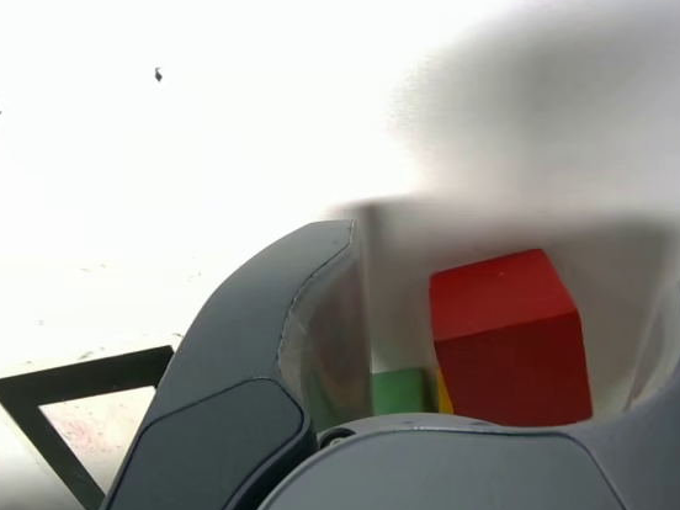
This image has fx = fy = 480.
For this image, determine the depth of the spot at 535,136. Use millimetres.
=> 144 mm
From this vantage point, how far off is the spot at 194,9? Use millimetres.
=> 141 mm
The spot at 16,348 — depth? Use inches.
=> 8.2 in
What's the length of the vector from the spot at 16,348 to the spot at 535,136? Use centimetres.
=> 22.2 cm
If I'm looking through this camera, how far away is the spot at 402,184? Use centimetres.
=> 15.6 cm
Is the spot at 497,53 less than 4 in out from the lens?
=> no
